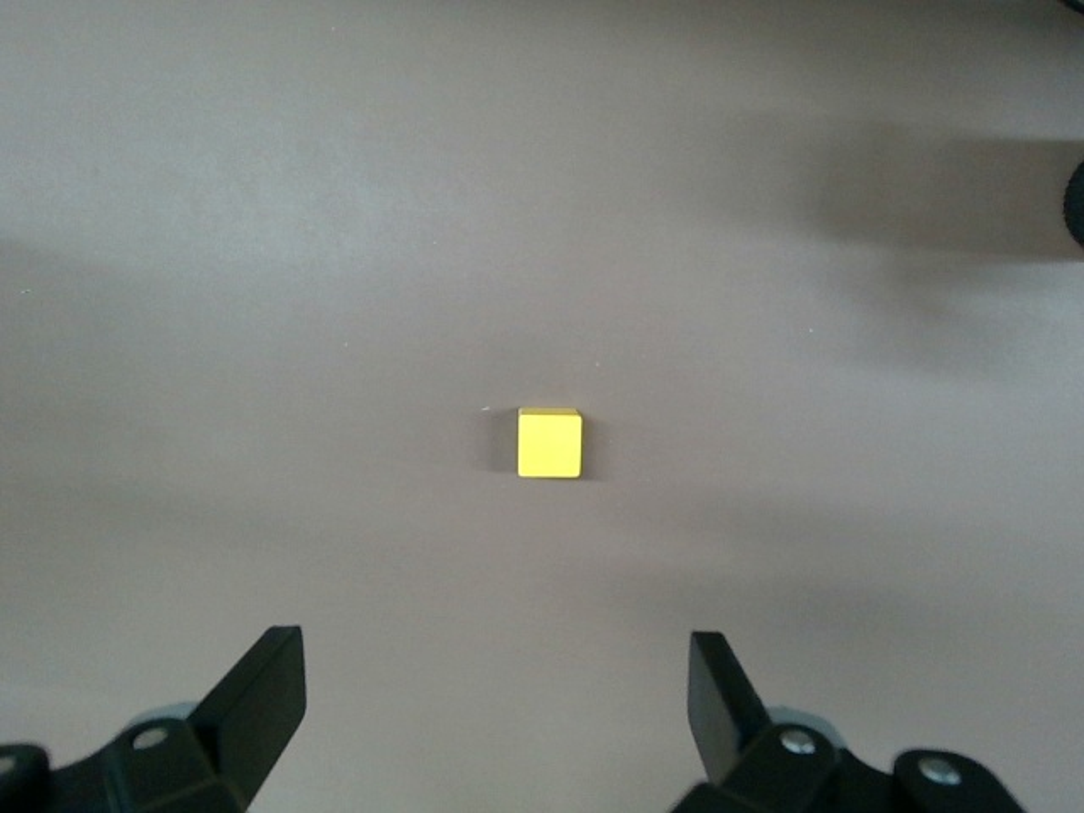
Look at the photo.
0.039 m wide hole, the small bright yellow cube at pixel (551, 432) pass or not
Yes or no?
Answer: no
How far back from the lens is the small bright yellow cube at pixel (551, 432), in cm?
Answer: 51.9
